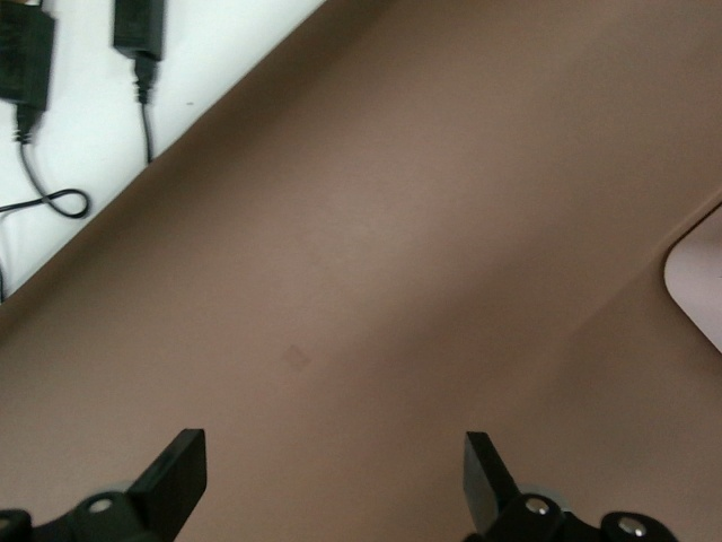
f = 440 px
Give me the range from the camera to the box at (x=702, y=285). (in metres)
0.389

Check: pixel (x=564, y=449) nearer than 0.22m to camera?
no

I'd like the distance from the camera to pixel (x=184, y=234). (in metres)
0.497

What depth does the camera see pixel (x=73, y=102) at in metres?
0.490

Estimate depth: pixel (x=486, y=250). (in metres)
0.477

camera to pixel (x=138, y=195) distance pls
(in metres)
0.496

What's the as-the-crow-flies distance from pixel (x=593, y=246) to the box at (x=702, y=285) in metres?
0.106

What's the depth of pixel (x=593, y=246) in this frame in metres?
0.470

